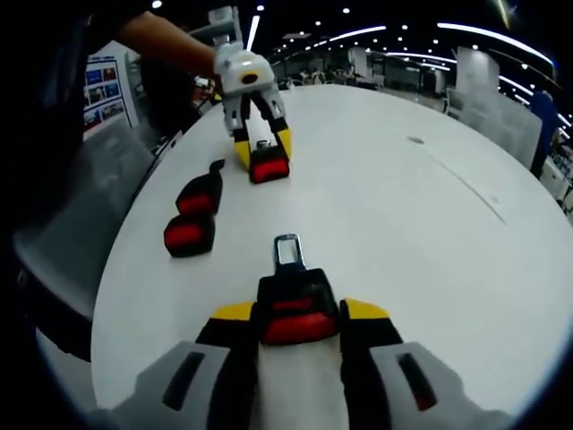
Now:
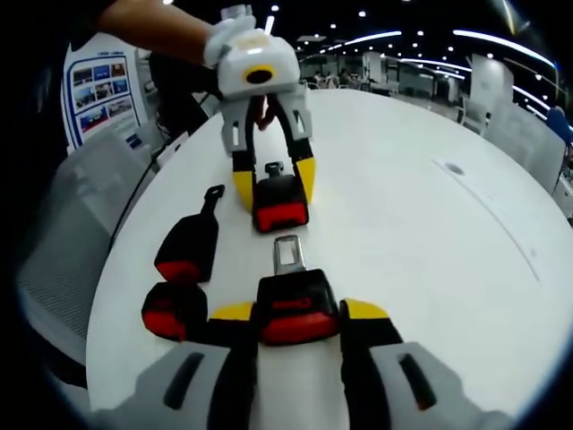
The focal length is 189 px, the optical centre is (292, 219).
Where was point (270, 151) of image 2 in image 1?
[259, 133]
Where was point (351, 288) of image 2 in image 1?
[320, 209]
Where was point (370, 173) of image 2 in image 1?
[339, 145]
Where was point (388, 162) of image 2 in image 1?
[356, 138]
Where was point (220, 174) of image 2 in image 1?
[220, 155]
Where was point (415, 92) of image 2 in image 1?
[402, 85]
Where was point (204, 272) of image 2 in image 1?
[214, 206]
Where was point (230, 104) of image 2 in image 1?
[229, 99]
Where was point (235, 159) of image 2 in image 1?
[236, 135]
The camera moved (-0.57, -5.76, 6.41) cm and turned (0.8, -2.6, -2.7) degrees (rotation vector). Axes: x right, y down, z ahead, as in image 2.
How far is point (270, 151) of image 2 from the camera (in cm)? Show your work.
Match in image 1: (259, 133)
Lens distortion: too large to triangulate
Depth ≈ 33.6 cm
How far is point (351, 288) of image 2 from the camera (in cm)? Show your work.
Match in image 1: (320, 209)
Lens distortion: small
Corrected for the turn = (320, 209) rotated by (-0.8, 2.6, 2.7) degrees = (329, 213)
Parallax in y = 213 - 288 = -75 px
Pixels from centre = 213 - 219 = -6 px
Depth = (focal length × move down - pixels from centre × move ahead) / parallax = (189 × (-5.76) - (-6) × 6.41) / (-75) = (-1088.64 - (-38.46)) / (-75) = -1050.18 / (-75) = 14.0 cm
